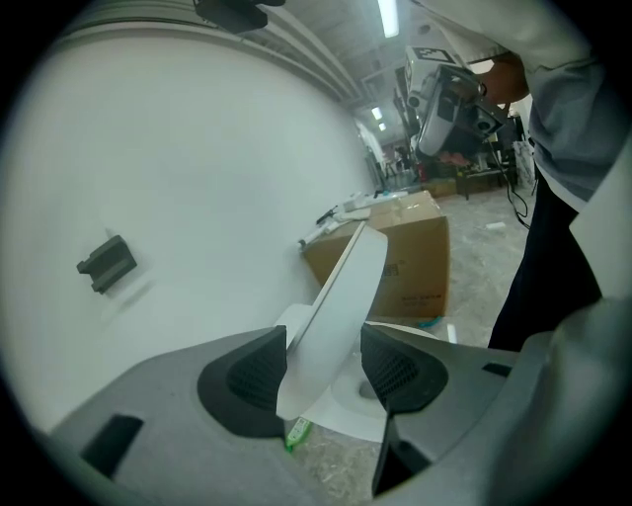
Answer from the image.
Is point (351, 140) farther from the camera than point (438, 322)? Answer yes or no.

Yes.

What's the distance to point (425, 220) from the camera position, in millimetres?

550 mm.

How far would I have to move to get from point (425, 220) to point (460, 228) in a straight line, in millimetres?

1481 mm.

camera to point (369, 193) distance pls
Report lengths in millimetres.

2697 mm.

